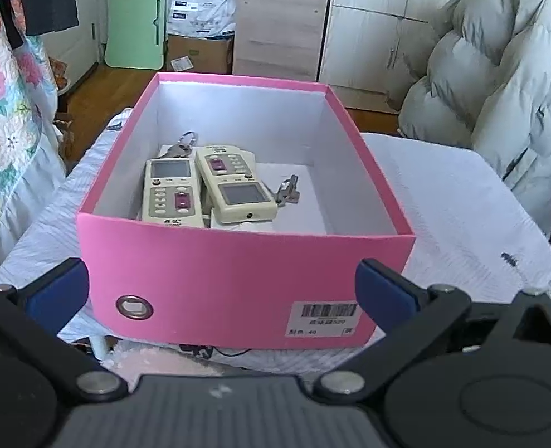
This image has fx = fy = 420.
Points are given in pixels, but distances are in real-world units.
**Question:** Can you estimate how far the point at (394, 41) is from the point at (272, 20)?
**Answer:** 64.2 centimeters.

**Question:** Which has more distance from the camera: the point at (272, 20) or the point at (443, 79)?
**Answer:** The point at (272, 20).

**Question:** The point at (528, 100): more than 100 centimeters from the lens or not?
**Answer:** No.

**Question:** Estimate the distance between the camera and the point at (82, 95).
**Answer:** 200.2 centimeters.

**Question:** If you stretched a string from the point at (528, 100) straight to the point at (189, 272), how long would it be?
**Answer:** 84.5 centimeters.

**Question:** Range to the point at (394, 41)?
**Answer:** 194.3 centimeters.

**Question:** Where along the depth axis is the point at (414, 93), counting from the camera?
**Answer:** 116.7 centimeters.

**Question:** I want to know how far the point at (414, 93) is from the point at (82, 95).
**Answer:** 171.6 centimeters.

